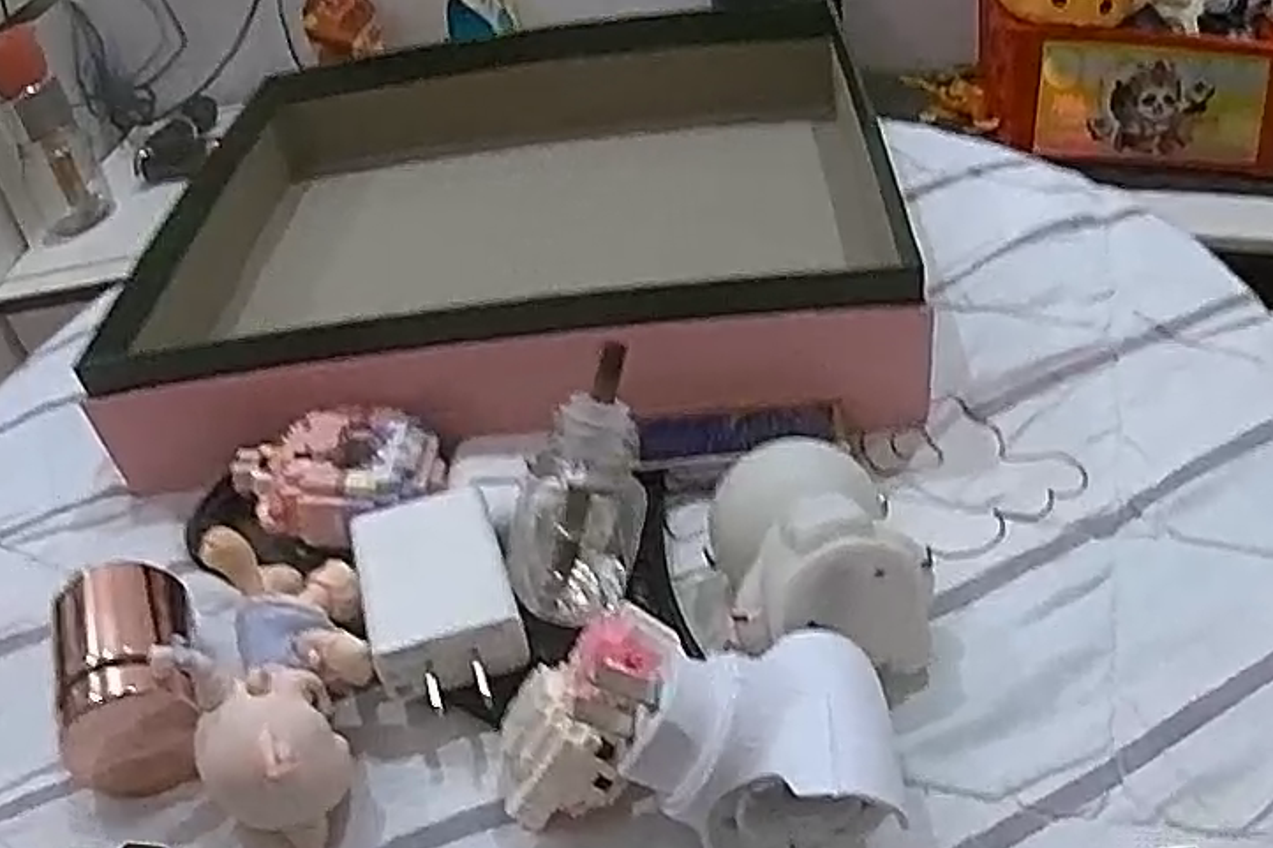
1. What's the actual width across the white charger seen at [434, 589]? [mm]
Roughly 40 millimetres.
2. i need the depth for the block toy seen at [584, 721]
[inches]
Roughly 9.5 inches.
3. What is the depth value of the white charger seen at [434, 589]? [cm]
Roughly 28.2 centimetres.
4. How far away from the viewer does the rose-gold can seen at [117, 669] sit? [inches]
Roughly 10.5 inches.
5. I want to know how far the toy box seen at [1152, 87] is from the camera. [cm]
Roughly 94.5 centimetres.
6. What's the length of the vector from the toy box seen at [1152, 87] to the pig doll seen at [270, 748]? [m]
Roughly 1.053 metres.
